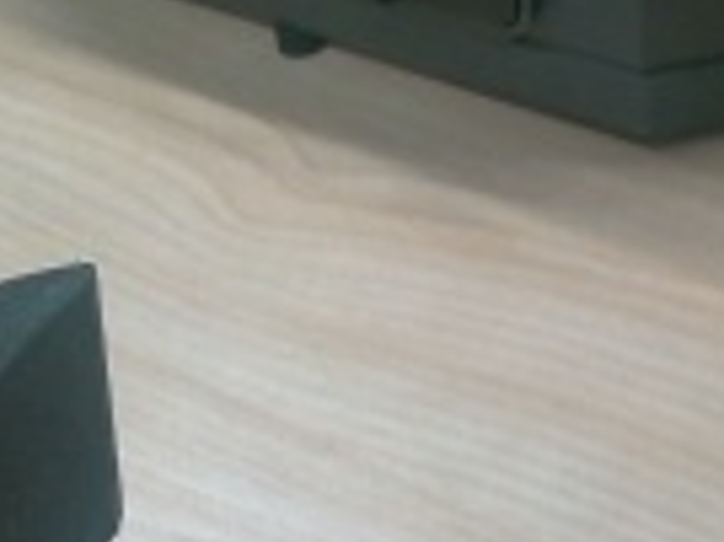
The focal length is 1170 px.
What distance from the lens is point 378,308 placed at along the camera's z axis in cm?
29.6

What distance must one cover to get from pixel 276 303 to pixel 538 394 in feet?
0.24

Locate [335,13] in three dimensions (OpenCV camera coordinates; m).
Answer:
(-0.007, -0.078, 0.357)

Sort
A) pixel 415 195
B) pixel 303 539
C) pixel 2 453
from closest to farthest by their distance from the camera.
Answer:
pixel 2 453
pixel 303 539
pixel 415 195

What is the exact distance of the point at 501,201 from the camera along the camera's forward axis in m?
0.32

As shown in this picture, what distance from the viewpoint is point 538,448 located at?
258mm

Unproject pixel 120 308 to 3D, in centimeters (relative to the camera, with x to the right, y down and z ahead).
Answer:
(-6.1, 0.9, 31.2)

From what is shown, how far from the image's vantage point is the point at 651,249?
0.29 meters

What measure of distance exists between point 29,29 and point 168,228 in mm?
126

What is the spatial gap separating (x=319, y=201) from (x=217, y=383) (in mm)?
66

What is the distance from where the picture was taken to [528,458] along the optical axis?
25.6 cm

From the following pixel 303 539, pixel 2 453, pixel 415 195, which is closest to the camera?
pixel 2 453

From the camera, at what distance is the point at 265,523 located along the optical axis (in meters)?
0.26

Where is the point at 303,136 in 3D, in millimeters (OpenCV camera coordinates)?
(-16, -40, 350)

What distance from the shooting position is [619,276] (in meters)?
0.29

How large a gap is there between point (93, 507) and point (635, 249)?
0.716 feet

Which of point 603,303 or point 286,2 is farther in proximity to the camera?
point 286,2

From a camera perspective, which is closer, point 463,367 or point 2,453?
point 2,453

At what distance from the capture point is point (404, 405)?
273 mm

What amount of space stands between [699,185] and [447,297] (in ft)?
0.25

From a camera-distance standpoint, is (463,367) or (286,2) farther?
(286,2)

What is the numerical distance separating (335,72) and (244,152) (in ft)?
0.14

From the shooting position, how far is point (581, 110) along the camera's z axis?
0.32m
